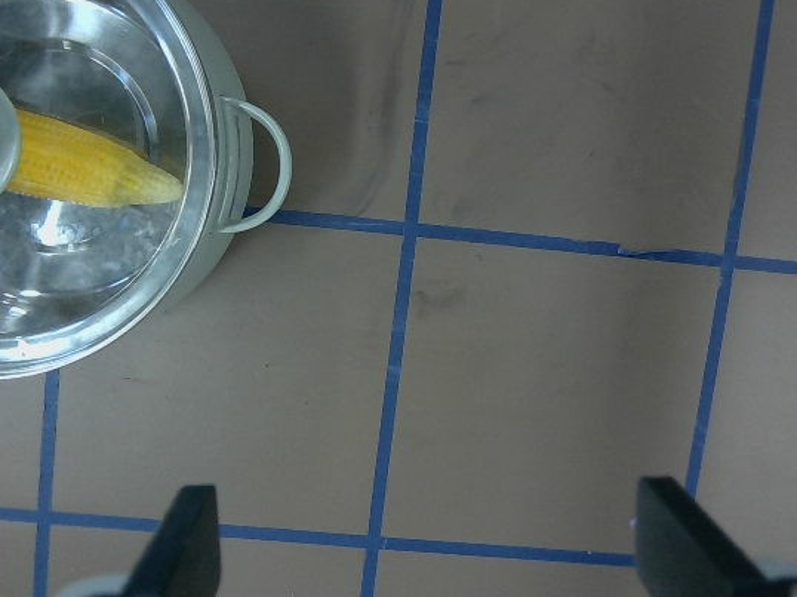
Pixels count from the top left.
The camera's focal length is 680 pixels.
> The corn @ <102, 168> is on the left or the right of the end effector?
A. left B. right
A.
> Is the lid @ <55, 271> left or right of the robot hand?
A. right B. left
B.
> From the end effector's own viewpoint, up or down to point at the lid @ <55, 271>?
A. up B. down
A.
> camera view, up or down, to get the fingers pointed at the corn @ <102, 168>
A. up B. down
A.
